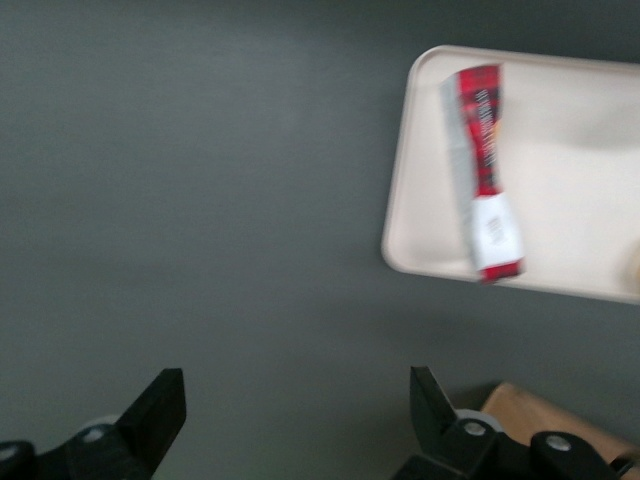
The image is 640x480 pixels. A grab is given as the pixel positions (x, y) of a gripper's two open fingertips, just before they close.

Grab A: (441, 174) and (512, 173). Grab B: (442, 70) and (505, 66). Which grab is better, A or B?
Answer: A

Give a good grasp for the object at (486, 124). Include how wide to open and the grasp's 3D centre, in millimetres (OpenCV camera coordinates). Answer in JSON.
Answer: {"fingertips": [[453, 181], [500, 173]], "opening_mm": 47, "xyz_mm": [159, -70, 398]}

